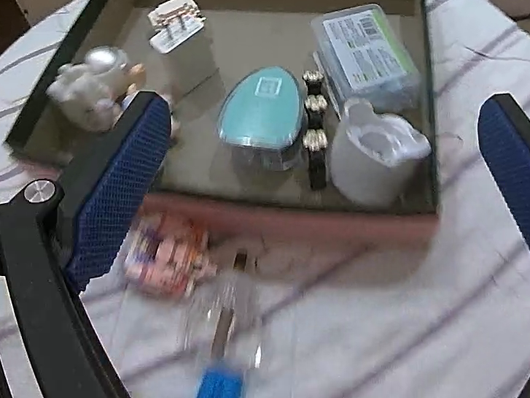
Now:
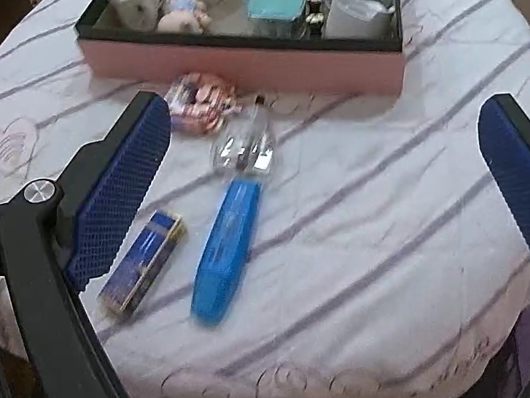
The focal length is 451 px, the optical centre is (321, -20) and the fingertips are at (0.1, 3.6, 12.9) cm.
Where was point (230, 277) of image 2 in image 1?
out of view
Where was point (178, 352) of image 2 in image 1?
out of view
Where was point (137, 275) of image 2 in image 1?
out of view
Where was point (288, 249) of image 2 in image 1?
out of view
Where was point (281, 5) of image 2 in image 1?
[269, 122]
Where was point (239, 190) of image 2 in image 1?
[216, 384]
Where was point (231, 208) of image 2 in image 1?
out of view
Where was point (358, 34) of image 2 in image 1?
[376, 194]
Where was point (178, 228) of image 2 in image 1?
out of view
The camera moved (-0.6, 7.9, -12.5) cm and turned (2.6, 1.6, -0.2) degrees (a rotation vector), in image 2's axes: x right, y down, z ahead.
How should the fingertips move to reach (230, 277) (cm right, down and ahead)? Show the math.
Match in image 1: out of view, so can't triangulate
Depth ≈ 21.9 cm
Right of the camera ≈ -5.3 cm
Down from the camera ≈ 17.3 cm
From the fingertips = (right, down, depth) − fingertips = (-5.3, 17.3, 21.9) − (0.1, 3.6, 12.9) = (-5.4, 13.7, 9.0) cm
Would closing now pinch that exact spot? no
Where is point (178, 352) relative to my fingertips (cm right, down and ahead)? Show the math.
Match in image 1: out of view, so can't triangulate
Depth ≈ 18.2 cm
Right of the camera ≈ -8.2 cm
Down from the camera ≈ 21.2 cm
From the fingertips = (right, down, depth) − fingertips = (-8.2, 21.2, 18.2) − (0.1, 3.6, 12.9) = (-8.3, 17.6, 5.3) cm
Would closing now pinch that exact spot? no
